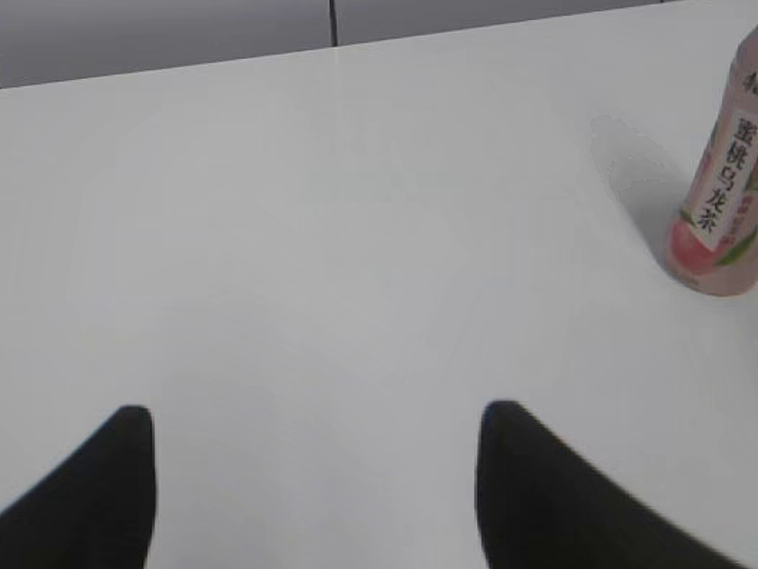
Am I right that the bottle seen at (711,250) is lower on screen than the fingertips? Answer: no
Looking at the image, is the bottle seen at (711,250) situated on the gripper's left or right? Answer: right
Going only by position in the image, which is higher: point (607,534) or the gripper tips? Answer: the gripper tips
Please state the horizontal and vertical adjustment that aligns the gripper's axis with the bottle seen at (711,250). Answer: 24.6 cm right / 8.1 cm down
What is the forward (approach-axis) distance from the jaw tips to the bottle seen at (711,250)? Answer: 30.6 cm
